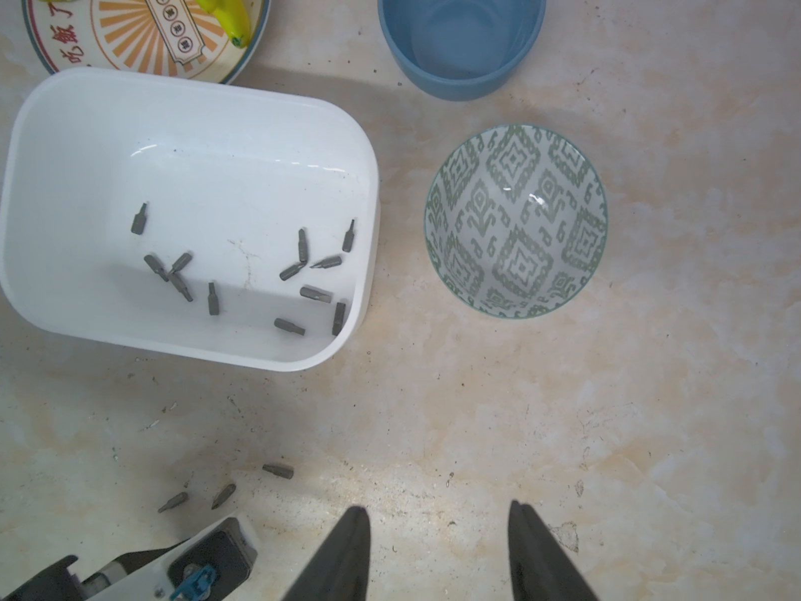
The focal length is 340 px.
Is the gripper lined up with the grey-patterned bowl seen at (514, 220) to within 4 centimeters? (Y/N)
N
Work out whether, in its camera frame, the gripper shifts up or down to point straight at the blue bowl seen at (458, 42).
Up, in the image.
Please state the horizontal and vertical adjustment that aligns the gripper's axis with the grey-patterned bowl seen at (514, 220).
The gripper should go 5.1 centimeters right and 3.1 centimeters up.
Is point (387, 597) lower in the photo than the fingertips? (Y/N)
Y.
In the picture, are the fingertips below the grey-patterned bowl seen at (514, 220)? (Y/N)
Y.
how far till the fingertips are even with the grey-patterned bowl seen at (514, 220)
20.5 centimeters from the fingertips.
